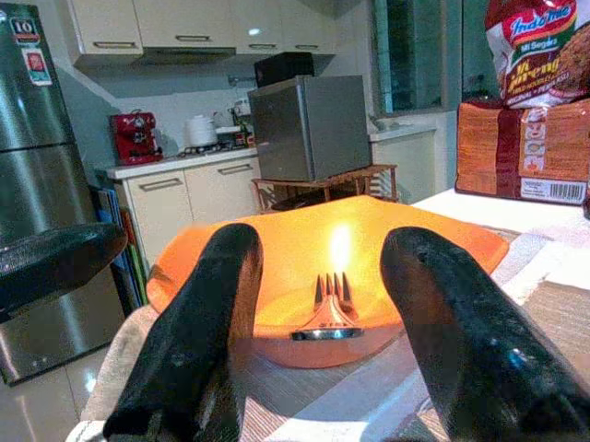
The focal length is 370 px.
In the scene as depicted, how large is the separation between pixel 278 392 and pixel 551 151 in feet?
1.35

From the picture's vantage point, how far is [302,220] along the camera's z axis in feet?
1.02

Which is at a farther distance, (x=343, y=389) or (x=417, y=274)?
(x=343, y=389)

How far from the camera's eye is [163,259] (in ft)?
0.75

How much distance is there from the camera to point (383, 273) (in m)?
0.11

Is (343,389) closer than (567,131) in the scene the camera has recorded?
Yes

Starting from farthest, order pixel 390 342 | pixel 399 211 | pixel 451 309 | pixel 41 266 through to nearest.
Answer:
pixel 399 211 > pixel 390 342 > pixel 41 266 > pixel 451 309

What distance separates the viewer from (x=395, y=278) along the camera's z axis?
97mm

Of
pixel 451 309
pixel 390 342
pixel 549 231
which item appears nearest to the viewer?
pixel 451 309

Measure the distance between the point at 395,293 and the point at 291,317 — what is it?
15.8 centimetres

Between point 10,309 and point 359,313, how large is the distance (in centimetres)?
18.2

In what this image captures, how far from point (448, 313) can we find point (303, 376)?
140 mm

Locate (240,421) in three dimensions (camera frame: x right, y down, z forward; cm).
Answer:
(-1.1, 3.9, 7.0)

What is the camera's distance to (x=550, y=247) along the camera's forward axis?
0.32 meters

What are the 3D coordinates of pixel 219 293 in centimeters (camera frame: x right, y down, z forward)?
(-1.4, 1.4, 6.8)

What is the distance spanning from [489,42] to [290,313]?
431 millimetres

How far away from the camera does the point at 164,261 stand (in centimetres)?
22.7

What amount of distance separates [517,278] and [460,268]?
237 mm

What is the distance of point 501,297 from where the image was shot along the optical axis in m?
0.07

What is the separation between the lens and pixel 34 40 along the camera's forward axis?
4.330 feet

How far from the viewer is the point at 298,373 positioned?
192mm

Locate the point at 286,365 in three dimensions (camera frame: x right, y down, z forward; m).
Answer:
(-0.005, 0.079, 0.195)

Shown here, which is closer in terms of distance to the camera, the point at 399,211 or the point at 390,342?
the point at 390,342
